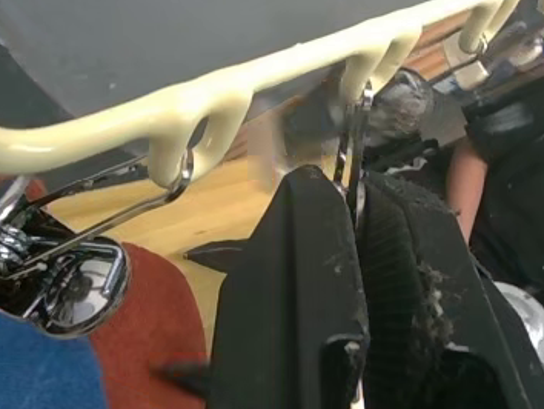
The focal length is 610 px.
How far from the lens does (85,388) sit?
1.128 ft

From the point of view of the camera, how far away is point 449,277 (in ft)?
0.227

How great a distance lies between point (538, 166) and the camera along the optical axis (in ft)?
3.017

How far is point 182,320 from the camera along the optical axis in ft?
1.351

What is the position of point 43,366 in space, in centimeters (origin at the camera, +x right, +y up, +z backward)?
(-12.2, -8.6, -33.4)

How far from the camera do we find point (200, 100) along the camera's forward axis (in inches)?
3.28

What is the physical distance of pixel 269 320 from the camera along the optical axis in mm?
66

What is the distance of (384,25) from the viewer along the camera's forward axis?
9.6 cm

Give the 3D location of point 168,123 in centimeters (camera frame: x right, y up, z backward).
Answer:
(-1.4, 1.1, -8.1)

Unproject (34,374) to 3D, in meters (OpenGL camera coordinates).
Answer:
(-0.125, -0.089, -0.329)

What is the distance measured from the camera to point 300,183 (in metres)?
0.082

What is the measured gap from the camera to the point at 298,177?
8.4 cm

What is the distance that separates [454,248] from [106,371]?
0.322m
